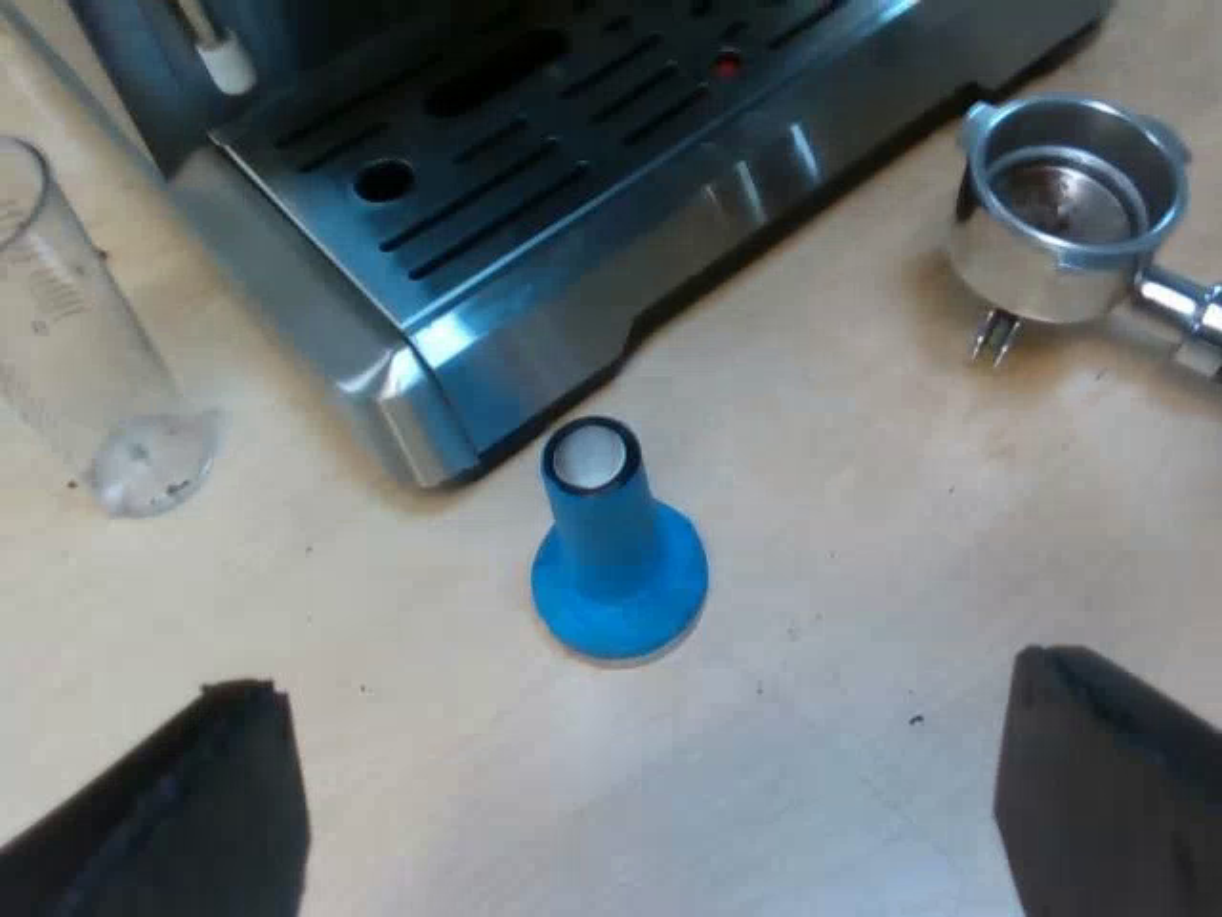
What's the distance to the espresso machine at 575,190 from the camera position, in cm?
35.0

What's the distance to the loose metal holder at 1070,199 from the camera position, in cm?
34.1

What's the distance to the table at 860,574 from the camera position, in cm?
33.3

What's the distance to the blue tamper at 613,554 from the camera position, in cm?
29.7

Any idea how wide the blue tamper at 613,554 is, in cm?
4.5

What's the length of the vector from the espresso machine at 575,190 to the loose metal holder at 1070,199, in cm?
14.5

